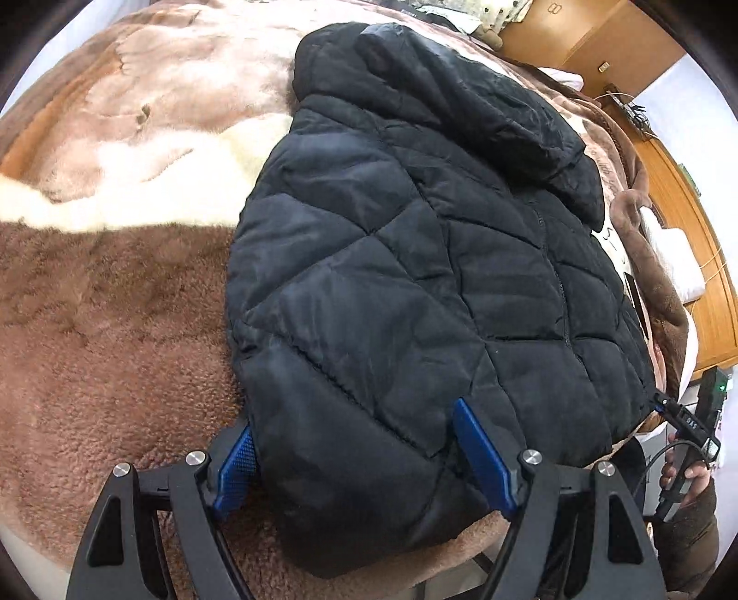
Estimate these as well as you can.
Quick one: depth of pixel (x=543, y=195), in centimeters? approx. 26.8 centimeters
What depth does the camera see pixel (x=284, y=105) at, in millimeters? approx. 205 millimeters
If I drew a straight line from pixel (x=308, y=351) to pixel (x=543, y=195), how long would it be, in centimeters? approx. 33.0 centimeters
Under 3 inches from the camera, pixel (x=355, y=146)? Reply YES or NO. NO
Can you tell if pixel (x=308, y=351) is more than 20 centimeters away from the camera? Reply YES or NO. NO
